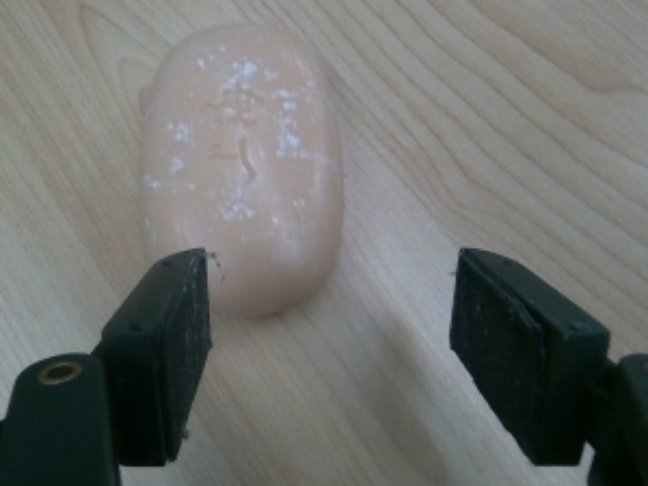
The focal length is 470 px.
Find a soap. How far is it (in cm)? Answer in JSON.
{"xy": [243, 169], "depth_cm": 12.3}
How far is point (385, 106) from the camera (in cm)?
15.6
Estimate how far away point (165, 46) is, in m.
0.17
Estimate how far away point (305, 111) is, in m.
0.13
